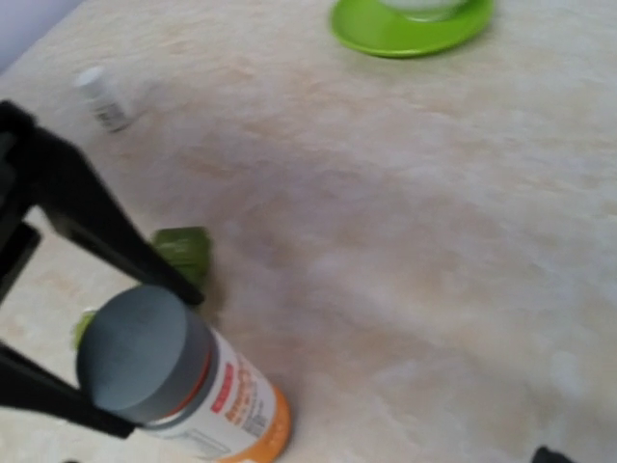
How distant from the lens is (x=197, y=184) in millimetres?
378

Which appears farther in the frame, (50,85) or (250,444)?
(50,85)

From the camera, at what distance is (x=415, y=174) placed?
1.063 ft

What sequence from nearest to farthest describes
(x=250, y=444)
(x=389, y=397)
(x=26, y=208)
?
(x=26, y=208) → (x=250, y=444) → (x=389, y=397)

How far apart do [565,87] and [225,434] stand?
329mm

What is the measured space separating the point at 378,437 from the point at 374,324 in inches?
2.47

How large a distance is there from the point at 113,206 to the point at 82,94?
0.313 m

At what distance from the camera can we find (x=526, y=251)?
268mm

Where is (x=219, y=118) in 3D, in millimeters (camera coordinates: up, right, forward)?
(99, -74, 421)

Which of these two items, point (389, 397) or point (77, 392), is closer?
point (77, 392)

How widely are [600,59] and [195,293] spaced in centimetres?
35.2

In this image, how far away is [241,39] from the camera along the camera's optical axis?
1.615 ft

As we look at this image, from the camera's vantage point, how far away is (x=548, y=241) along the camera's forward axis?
268 millimetres

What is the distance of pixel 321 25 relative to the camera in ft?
1.526

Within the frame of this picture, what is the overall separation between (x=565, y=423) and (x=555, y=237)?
0.108 metres

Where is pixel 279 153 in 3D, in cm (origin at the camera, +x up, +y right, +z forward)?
(5.9, -1.9, 37.2)

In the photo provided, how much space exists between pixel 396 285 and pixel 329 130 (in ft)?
0.480

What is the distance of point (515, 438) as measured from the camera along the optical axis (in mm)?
214

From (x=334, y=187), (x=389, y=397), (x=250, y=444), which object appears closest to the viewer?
(x=250, y=444)

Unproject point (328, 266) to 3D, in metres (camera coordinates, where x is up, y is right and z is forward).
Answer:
(-0.021, 0.015, 0.301)

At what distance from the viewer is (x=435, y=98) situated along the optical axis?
361 millimetres

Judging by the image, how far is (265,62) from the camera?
45.2cm

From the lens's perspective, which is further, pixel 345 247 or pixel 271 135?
pixel 271 135
